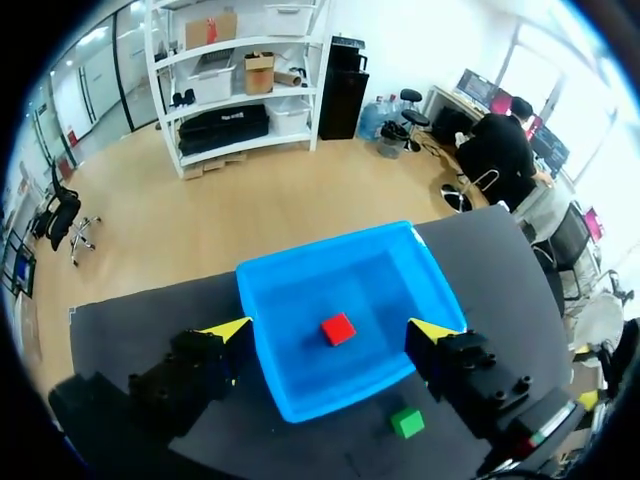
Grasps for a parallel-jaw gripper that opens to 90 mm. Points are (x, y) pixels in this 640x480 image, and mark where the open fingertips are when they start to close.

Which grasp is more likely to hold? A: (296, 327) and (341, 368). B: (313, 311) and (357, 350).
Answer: B

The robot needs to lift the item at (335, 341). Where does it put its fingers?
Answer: [[316, 342], [352, 320]]

